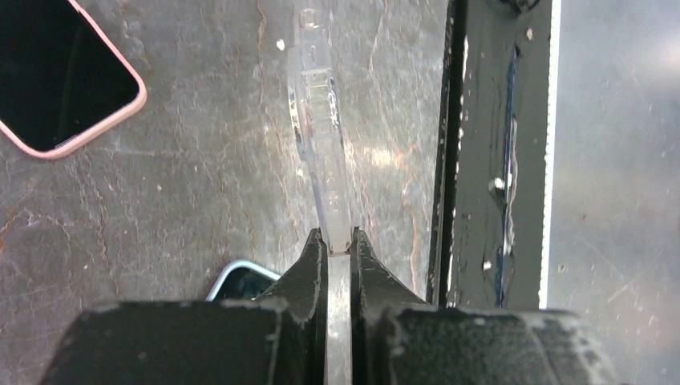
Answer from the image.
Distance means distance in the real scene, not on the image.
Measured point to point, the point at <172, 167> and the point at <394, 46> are 20.6 centimetres apart.
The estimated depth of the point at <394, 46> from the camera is 30.1 centimetres.
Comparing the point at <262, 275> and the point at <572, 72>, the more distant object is the point at <572, 72>.
